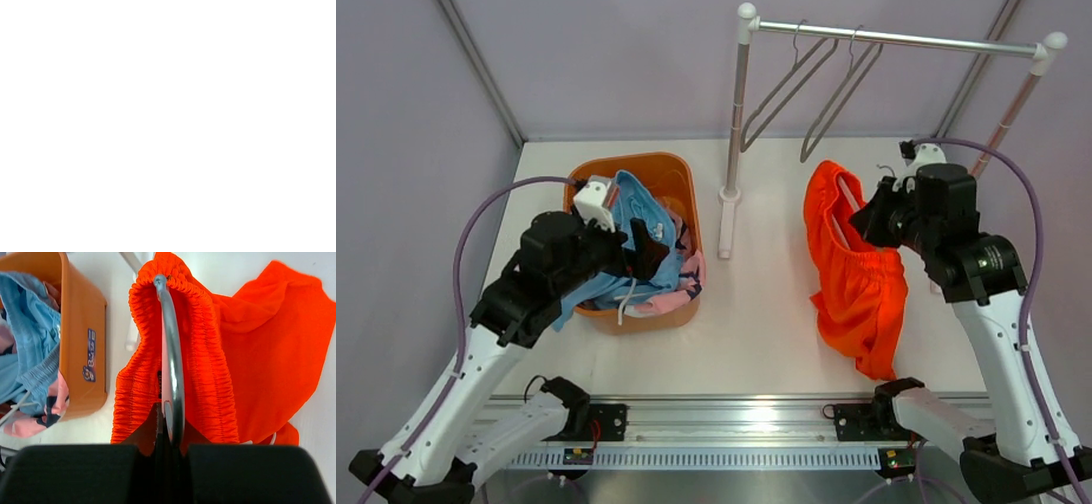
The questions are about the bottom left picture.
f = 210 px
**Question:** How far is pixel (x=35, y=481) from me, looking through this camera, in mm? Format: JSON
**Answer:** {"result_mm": 30}

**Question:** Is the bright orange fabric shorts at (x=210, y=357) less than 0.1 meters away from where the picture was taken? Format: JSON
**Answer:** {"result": false}

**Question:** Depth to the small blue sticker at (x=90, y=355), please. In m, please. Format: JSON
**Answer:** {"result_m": 0.456}

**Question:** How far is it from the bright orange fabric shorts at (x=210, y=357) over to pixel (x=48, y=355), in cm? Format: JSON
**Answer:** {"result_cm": 36.3}

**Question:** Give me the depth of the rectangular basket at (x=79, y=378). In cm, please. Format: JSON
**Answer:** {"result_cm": 41.2}

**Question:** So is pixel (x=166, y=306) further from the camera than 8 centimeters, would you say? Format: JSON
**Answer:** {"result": true}

